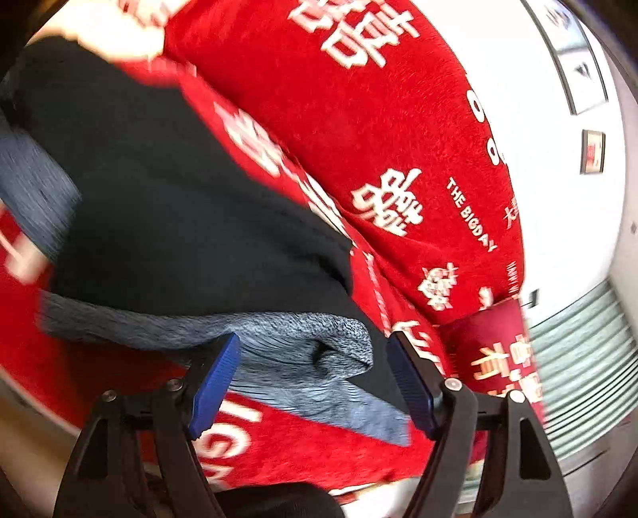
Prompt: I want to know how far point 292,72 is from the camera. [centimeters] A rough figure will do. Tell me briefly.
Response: Roughly 37 cm from the viewpoint.

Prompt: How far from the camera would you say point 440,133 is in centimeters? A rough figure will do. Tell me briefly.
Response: The depth is 47 cm.

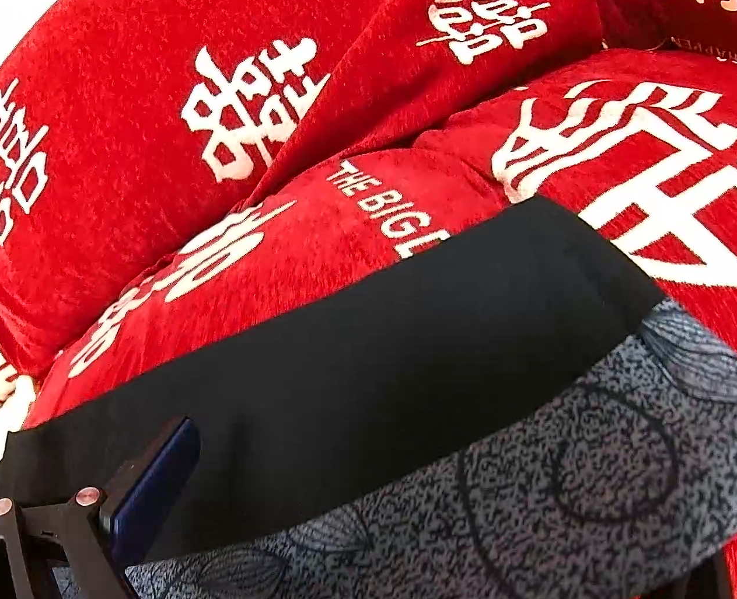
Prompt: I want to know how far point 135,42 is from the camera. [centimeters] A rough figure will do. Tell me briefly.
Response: Roughly 30 cm from the viewpoint.

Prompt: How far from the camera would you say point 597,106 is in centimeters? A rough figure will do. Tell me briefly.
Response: The depth is 23 cm.

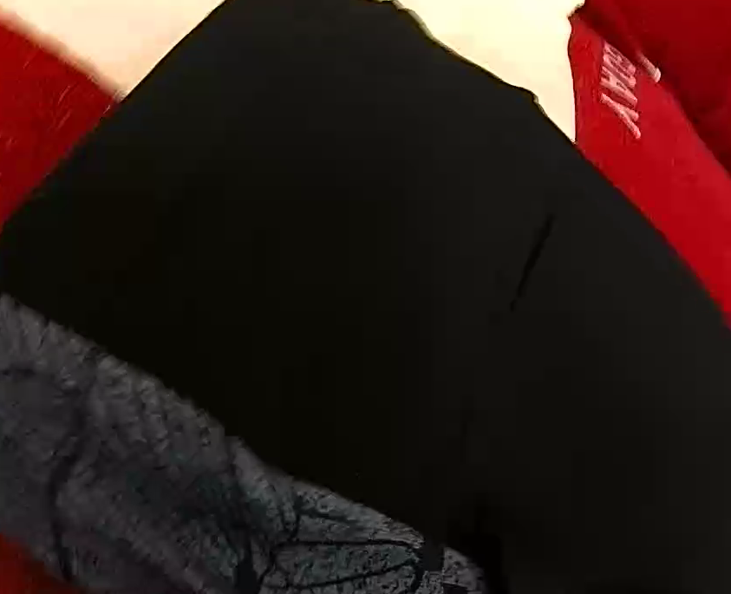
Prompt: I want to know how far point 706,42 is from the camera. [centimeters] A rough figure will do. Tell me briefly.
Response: Roughly 34 cm from the viewpoint.

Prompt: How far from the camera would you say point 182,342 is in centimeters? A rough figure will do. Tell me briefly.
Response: The depth is 11 cm.

